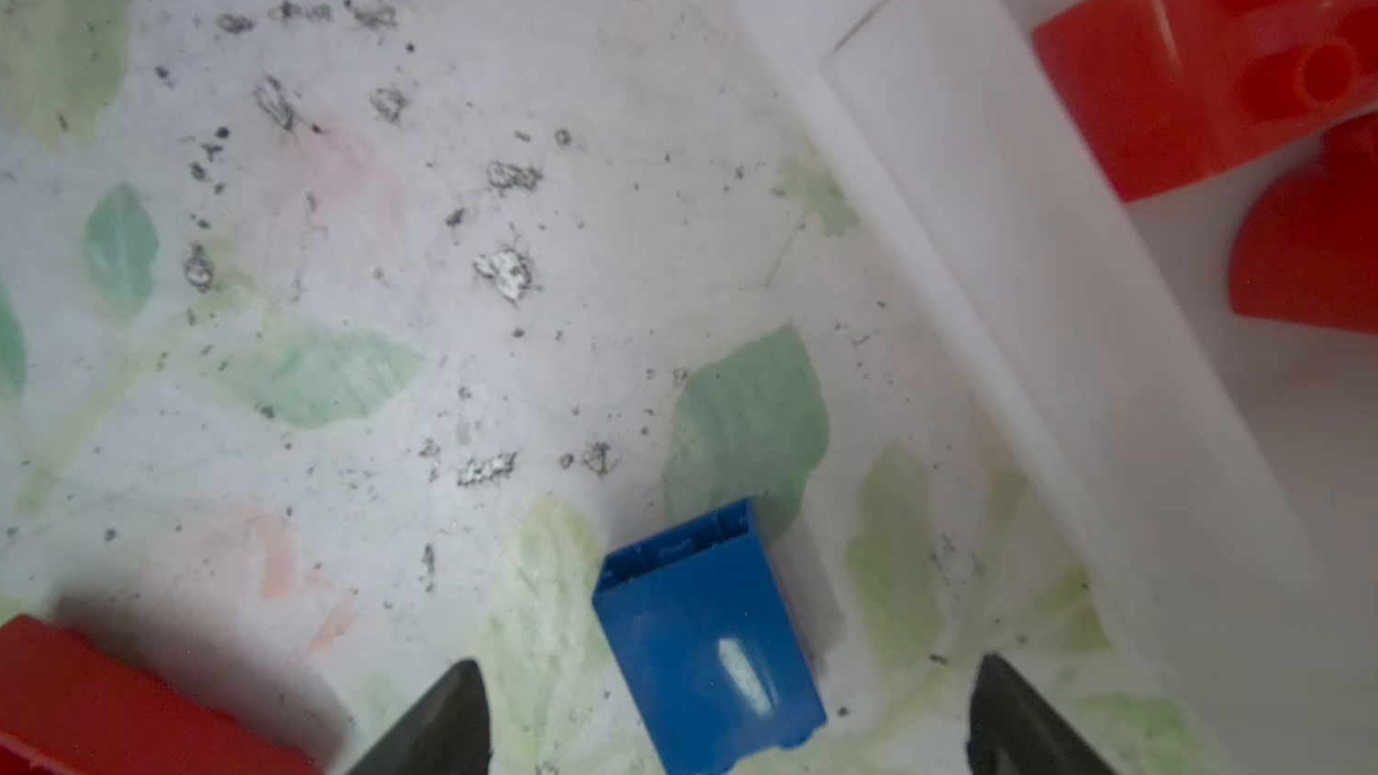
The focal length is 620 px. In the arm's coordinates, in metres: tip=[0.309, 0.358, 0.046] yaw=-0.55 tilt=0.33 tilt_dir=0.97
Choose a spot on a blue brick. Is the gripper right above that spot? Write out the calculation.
Blue brick: pixel (712, 639)
Where the gripper would land: (732, 600)
Error right in the image ≈ -0.004 m
Error up in the image ≈ -0.007 m
Image right, in the arm's axes = (cos(yaw), sin(yaw)) = (cos(-0.55), sin(-0.55)) = (0.853, -0.523)
Image up, in the arm's axes = (-sin(yaw), cos(yaw)) = (0.523, 0.853)
Move = error right × image right + error up × image up = -0.004 × (0.853, -0.523) + (-0.007) × (0.523, 0.853) = (-0.007, -0.004) m
Target = tip + move = (0.309, 0.358) + (-0.007, -0.004) = (0.302, 0.354) m
Distance to move = √((-0.007)² + (-0.004)²) = 0.008 m
Lined up (within 0.02 m)? 0.008 < 0.02, so yes
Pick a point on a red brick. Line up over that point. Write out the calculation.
Red brick: pixel (98, 749)
Where the gripper would land: (732, 600)
Error right in the image ≈ -0.116 m
Error up in the image ≈ -0.024 m
Image right, in the arm's axes = (cos(yaw), sin(yaw)) = (cos(-0.55), sin(-0.55)) = (0.853, -0.523)
Image up, in the arm's axes = (-sin(yaw), cos(yaw)) = (0.523, 0.853)
Move = error right × image right + error up × image up = -0.116 × (0.853, -0.523) + (-0.024) × (0.523, 0.853) = (-0.112, 0.040) m
Target = tip + move = (0.309, 0.358) + (-0.112, 0.040) = (0.197, 0.398) m
Distance to move = √((-0.112)² + 0.040²) = 0.119 m
Lined up before moving (within 0.02 m)? 0.119 ≥ 0.02, so no
